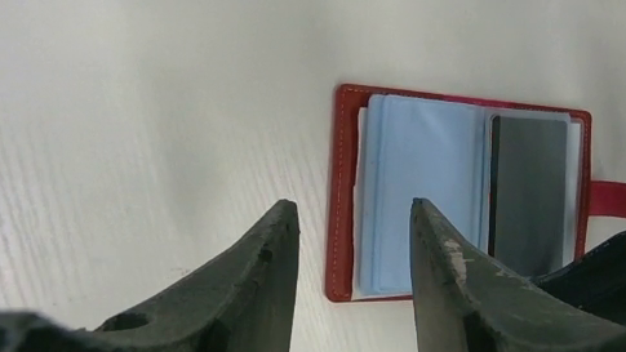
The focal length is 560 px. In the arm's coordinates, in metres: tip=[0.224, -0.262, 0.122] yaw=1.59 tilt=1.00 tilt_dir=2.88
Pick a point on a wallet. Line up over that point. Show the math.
Wallet: pixel (485, 155)
Spot straight below the gripper: (257, 199)
Gap right in the image ≈ 0.123 m
Gap up in the image ≈ 0.021 m
Image right, in the arm's axes = (cos(yaw), sin(yaw)) = (cos(1.59), sin(1.59)) = (-0.019, 1.000)
Image up, in the arm's axes = (-sin(yaw), cos(yaw)) = (-1.000, -0.019)
Move = gap right · image right + gap up · image up = 0.123 · (-0.019, 1.000) + 0.021 · (-1.000, -0.019) = (-0.023, 0.123) m
New position = tip + move = (0.224, -0.262) + (-0.023, 0.123) = (0.201, -0.139) m
Distance to move = √((-0.023)² + 0.123²) = 0.125 m
Already lined up (within 0.02 m)? 0.125 ≥ 0.02, so no
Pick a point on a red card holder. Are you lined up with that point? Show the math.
Red card holder: pixel (607, 199)
Spot straight below the gripper: (257, 199)
Gap right in the image ≈ 0.212 m
Gap up in the image ≈ -0.005 m
Image right, in the arm's axes = (cos(yaw), sin(yaw)) = (cos(1.59), sin(1.59)) = (-0.019, 1.000)
Image up, in the arm's axes = (-sin(yaw), cos(yaw)) = (-1.000, -0.019)
Move = gap right · image right + gap up · image up = 0.212 · (-0.019, 1.000) + (-0.005) · (-1.000, -0.019) = (0.001, 0.212) m
New position = tip + move = (0.224, -0.262) + (0.001, 0.212) = (0.225, -0.050) m
Distance to move = √(0.001² + 0.212²) = 0.212 m
Lined up (within 0.02 m)? 0.212 ≥ 0.02, so no
